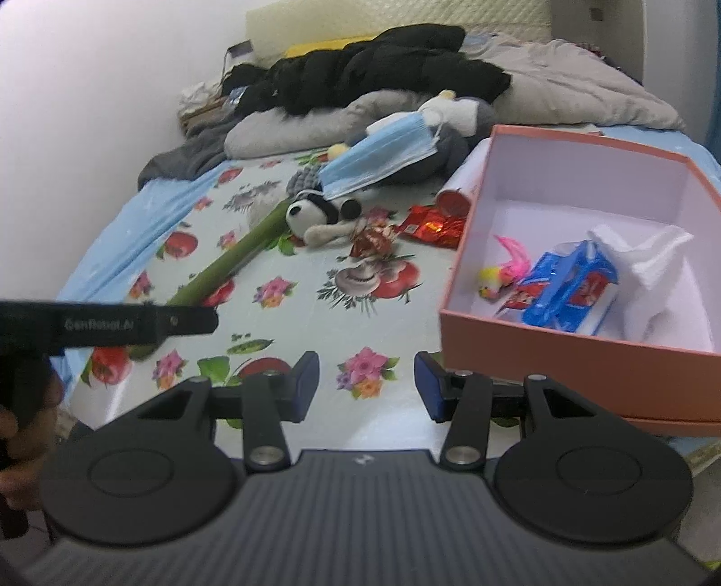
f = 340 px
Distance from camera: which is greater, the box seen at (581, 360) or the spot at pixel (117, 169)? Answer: the spot at pixel (117, 169)
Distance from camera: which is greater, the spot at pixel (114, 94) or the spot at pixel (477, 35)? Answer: the spot at pixel (114, 94)
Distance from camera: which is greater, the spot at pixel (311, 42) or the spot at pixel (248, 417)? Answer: the spot at pixel (311, 42)
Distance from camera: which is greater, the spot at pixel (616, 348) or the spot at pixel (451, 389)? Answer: the spot at pixel (616, 348)
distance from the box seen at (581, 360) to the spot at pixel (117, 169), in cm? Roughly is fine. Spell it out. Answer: one hundred eighty-three centimetres
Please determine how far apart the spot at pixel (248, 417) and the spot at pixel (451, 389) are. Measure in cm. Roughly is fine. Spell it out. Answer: six centimetres
